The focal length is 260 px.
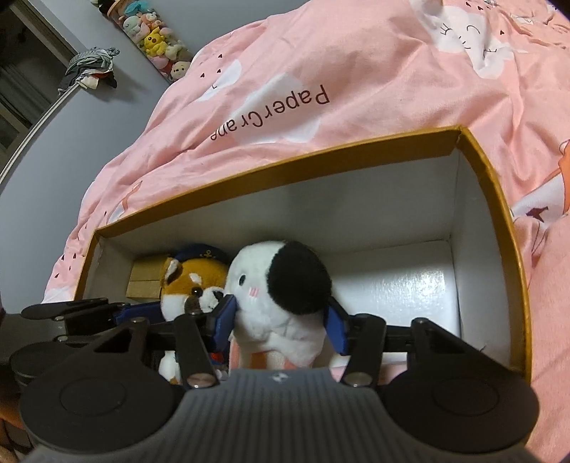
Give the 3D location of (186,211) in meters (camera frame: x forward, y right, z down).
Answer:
(0.163, -0.060, -0.019)

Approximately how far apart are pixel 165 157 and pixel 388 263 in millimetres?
366

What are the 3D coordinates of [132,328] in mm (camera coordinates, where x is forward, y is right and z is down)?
(78, -50, 30)

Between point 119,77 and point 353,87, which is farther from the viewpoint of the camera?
point 119,77

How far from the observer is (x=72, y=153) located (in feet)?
3.492

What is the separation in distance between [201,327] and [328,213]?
9.6 cm

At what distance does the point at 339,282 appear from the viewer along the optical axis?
7.79 inches

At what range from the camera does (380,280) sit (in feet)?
0.602

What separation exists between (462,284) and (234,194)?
0.153 metres

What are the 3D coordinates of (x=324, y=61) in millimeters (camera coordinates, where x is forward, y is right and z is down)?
(257, 51, -206)

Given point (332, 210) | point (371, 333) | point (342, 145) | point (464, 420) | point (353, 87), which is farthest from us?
point (353, 87)

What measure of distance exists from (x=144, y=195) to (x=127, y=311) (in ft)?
0.724

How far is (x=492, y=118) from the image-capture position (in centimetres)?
16.6

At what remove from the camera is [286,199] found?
0.478 feet

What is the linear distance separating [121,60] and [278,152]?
1825 millimetres

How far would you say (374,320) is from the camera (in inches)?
3.63

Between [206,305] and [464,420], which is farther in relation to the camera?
[206,305]

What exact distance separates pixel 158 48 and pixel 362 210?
6.522 feet

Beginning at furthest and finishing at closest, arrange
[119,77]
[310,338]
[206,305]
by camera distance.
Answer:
[119,77]
[206,305]
[310,338]

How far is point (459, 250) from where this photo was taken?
145 millimetres

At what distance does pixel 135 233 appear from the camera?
0.199 metres

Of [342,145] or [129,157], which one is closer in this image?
[342,145]

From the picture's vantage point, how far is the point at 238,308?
135 mm
